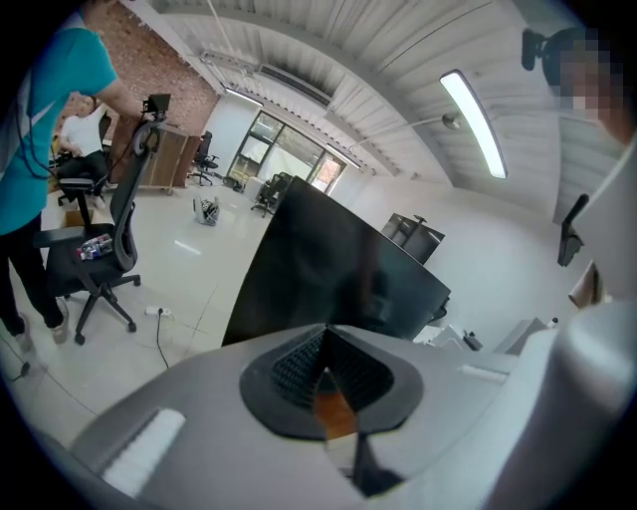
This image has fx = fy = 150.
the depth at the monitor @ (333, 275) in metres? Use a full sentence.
The range from the camera to the monitor @ (333, 275) is 0.25 metres.
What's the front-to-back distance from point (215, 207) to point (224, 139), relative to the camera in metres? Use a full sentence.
Point (224, 139) is farther from the camera than point (215, 207) by 1.77 metres.
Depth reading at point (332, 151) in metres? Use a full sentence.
From the look of it, point (332, 151) is 4.57 metres from the camera.
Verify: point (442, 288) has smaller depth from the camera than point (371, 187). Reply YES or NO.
YES
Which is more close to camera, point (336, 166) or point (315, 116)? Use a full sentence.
In the comparison between point (336, 166) and point (315, 116), the closer to the camera is point (315, 116).
